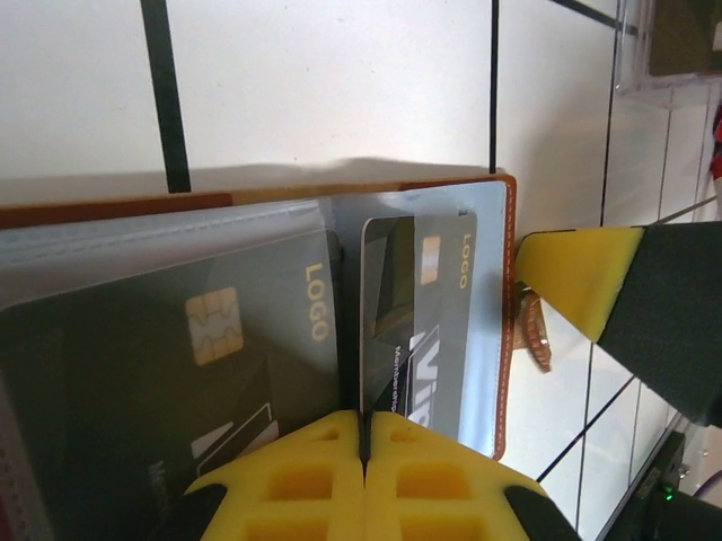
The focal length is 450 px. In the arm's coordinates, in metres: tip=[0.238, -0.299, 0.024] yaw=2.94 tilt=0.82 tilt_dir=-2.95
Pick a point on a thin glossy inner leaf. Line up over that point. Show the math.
Thin glossy inner leaf: at (384, 304)
Where the gripper would land: (317, 409)
Error right in the picture ≈ 0.007 m
Error up in the picture ≈ 0.027 m
Picture right, in the arm's axes = (cos(yaw), sin(yaw)) = (cos(2.94), sin(2.94)) = (-0.980, 0.200)
Picture up, in the arm's axes = (-sin(yaw), cos(yaw)) = (-0.200, -0.980)
Move = error right × picture right + error up × picture up = 0.007 × (-0.980, 0.200) + 0.027 × (-0.200, -0.980) = (-0.012, -0.025) m
New position = tip + move = (0.238, -0.299) + (-0.012, -0.025) = (0.226, -0.324) m
Distance to move = √((-0.012)² + (-0.025)²) = 0.028 m
Already lined up (within 0.02 m)? 0.028 ≥ 0.02, so no
